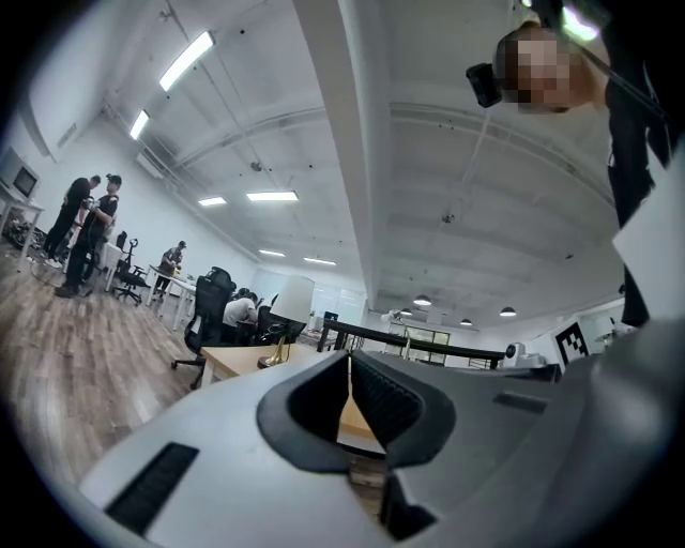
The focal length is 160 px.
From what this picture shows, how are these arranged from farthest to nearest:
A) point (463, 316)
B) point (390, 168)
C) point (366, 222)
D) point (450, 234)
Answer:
point (463, 316), point (450, 234), point (390, 168), point (366, 222)

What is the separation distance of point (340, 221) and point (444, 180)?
2770 millimetres

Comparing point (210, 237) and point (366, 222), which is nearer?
point (366, 222)

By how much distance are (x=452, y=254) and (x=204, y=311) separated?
534.8 cm

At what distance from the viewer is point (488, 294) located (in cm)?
517.1

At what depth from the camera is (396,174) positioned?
254.4 centimetres

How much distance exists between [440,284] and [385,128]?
5.81m

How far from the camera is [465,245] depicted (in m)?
3.63

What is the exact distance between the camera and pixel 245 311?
1.69 meters

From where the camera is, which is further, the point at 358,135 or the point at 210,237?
the point at 210,237

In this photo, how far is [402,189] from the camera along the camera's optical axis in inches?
110.29

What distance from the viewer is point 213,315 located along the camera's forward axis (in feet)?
3.96

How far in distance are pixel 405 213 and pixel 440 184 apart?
103.5 cm

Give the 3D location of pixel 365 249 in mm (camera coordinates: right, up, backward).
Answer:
(327, 363, -2454)

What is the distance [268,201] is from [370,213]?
12.231ft

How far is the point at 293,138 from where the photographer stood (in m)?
2.29

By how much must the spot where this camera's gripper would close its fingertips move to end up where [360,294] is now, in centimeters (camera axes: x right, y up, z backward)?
(59.2, -75.3, -592.8)

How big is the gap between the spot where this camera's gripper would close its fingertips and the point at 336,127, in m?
1.29

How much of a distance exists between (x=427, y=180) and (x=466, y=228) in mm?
1603

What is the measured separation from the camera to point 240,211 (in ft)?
16.20

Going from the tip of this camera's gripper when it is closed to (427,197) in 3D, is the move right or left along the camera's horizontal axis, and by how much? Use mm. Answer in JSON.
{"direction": "right", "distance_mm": 1609}

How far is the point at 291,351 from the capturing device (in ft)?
3.05

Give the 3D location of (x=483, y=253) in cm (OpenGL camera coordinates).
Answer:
(377.3, 55.5, -359.5)

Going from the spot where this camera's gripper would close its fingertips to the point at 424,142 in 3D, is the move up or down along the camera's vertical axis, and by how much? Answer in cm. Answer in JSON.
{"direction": "up", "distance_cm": 194.1}

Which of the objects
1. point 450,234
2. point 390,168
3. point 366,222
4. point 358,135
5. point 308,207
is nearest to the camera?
point 358,135

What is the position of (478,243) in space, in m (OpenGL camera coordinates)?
(3.385, 0.757, -3.355)

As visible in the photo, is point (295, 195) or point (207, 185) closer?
point (295, 195)
